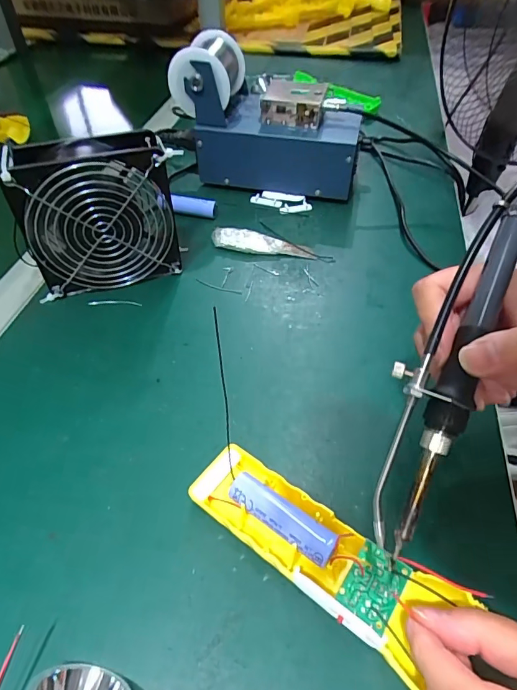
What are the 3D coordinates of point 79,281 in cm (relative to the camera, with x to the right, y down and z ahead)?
(-16.0, -5.6, 37.9)

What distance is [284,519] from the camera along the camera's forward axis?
23.2 cm

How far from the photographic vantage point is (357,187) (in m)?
0.519

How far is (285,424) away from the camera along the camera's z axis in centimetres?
30.7

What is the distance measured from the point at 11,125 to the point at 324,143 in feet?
1.452

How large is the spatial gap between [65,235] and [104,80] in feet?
2.808

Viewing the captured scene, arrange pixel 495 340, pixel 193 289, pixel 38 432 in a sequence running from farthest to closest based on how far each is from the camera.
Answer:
pixel 193 289, pixel 38 432, pixel 495 340

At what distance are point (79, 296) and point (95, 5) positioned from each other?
83.3cm

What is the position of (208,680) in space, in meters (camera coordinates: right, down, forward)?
(-0.025, 0.167, 0.212)

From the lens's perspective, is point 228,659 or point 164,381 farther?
point 164,381

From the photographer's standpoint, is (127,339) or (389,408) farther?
(127,339)

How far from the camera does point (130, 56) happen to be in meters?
0.911

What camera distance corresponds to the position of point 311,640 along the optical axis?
22.2 cm

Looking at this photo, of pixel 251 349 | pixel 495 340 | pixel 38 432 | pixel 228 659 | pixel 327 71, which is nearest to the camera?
pixel 495 340

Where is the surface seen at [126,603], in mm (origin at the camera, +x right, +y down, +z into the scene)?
(-72, 141, 232)

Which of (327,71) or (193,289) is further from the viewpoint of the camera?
(327,71)

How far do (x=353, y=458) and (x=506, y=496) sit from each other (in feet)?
0.320

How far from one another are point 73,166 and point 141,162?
1.95 inches

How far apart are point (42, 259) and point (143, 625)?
0.278m

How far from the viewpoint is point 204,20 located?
0.875 meters

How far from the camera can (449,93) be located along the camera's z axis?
1.914 feet

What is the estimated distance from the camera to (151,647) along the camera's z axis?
22.0cm

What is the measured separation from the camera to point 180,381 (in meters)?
0.329
